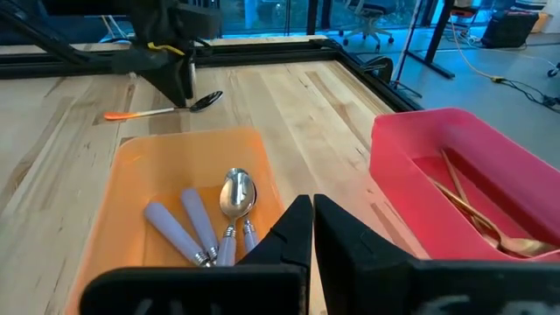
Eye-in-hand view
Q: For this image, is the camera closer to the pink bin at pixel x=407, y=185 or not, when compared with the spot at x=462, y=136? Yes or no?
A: yes
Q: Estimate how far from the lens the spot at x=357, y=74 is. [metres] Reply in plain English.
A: The spot at x=357, y=74 sits 0.562 metres from the camera.
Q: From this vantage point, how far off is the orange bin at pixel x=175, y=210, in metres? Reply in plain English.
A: The camera sees the orange bin at pixel x=175, y=210 at a depth of 0.281 metres.
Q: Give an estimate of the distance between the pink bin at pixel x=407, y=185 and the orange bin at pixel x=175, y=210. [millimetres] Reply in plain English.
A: The estimated distance from the orange bin at pixel x=175, y=210 to the pink bin at pixel x=407, y=185 is 226 millimetres.
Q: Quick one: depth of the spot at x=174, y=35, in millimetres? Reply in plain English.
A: The depth of the spot at x=174, y=35 is 359 millimetres.
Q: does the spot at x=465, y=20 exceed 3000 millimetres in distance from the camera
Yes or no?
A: yes
